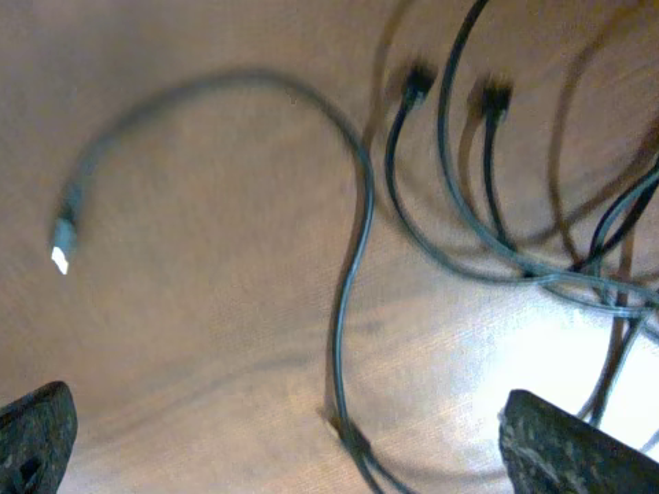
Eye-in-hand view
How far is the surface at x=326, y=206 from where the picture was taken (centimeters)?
29.5

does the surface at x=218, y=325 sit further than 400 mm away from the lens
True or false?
False

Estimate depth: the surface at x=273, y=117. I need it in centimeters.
29.2

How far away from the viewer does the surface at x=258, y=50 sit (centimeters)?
28.9

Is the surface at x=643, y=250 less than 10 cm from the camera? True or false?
False

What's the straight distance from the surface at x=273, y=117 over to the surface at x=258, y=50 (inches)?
1.8

